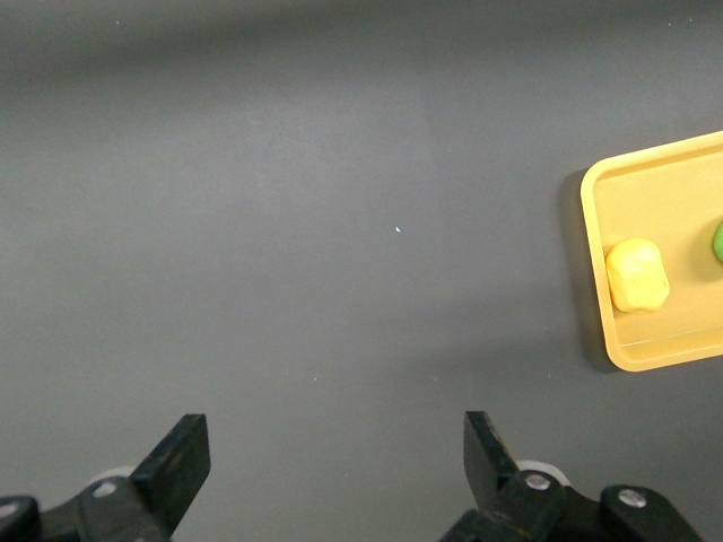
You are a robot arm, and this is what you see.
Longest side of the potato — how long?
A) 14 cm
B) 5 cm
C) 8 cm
C
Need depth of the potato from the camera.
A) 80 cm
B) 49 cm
B
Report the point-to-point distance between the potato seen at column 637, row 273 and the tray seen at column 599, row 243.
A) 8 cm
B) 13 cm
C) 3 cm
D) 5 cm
D
